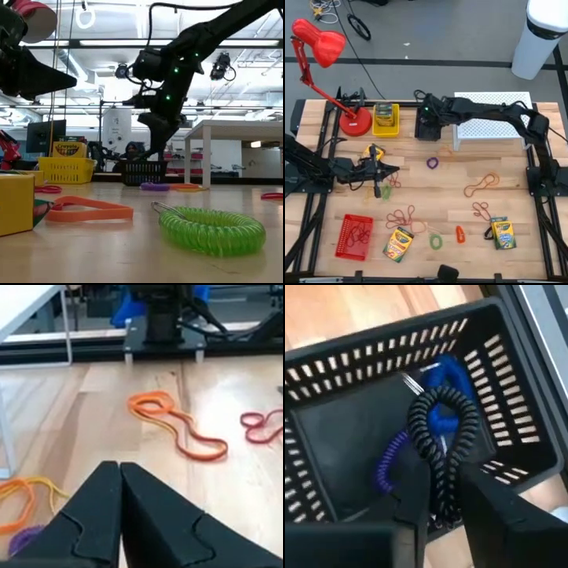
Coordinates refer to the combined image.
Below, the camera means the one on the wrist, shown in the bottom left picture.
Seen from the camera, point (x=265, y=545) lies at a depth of 0.310 m.
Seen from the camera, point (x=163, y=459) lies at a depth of 0.410 m.
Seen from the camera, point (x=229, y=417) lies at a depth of 0.482 m.
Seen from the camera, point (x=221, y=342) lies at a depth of 0.648 m.
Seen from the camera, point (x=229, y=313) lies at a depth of 3.263 m.
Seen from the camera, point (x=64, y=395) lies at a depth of 0.555 m.
